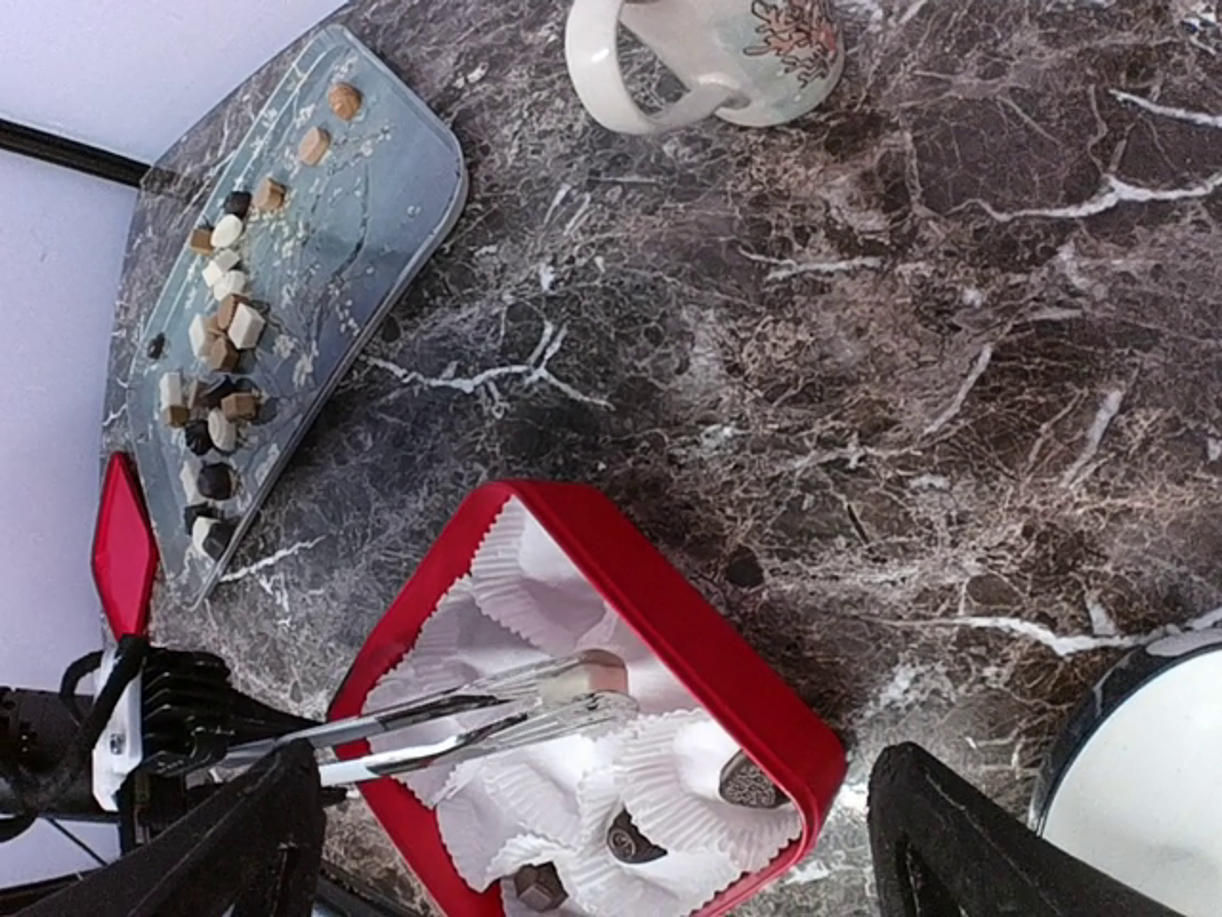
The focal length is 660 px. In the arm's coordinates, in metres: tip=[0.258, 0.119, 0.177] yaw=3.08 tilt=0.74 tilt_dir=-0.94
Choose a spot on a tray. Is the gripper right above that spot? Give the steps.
Tray: pixel (329, 262)
Going straight down, the gripper lands at: (816, 632)
Offset right in the image ≈ -0.302 m
Offset up in the image ≈ 0.217 m
Image right, in the arm's axes = (cos(yaw), sin(yaw)) = (cos(3.08), sin(3.08)) = (-0.998, 0.062)
Image up, in the arm's axes = (-sin(yaw), cos(yaw)) = (-0.062, -0.998)
Move = offset right × image right + offset up × image up = -0.302 × (-0.998, 0.062) + 0.217 × (-0.062, -0.998) = (0.288, -0.235) m
Goal = tip + move = (0.258, 0.119) + (0.288, -0.235) = (0.546, -0.116) m
Distance to move = √(0.288² + (-0.235)²) = 0.372 m
Lined up (within 0.02 m)? 0.372 ≥ 0.02, so no
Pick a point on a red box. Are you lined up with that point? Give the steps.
Red box: pixel (791, 744)
Going straight down, the gripper lands at: (816, 632)
Offset right in the image ≈ 0.000 m
Offset up in the image ≈ -0.034 m
Image right, in the arm's axes = (cos(yaw), sin(yaw)) = (cos(3.08), sin(3.08)) = (-0.998, 0.062)
Image up, in the arm's axes = (-sin(yaw), cos(yaw)) = (-0.062, -0.998)
Move = offset right × image right + offset up × image up = 0.000 × (-0.998, 0.062) + (-0.034) × (-0.062, -0.998) = (0.002, 0.034) m
Goal = tip + move = (0.258, 0.119) + (0.002, 0.034) = (0.260, 0.153) m
Distance to move = √(0.002² + 0.034²) = 0.034 m
Lined up (within 0.02 m)? 0.034 ≥ 0.02, so no
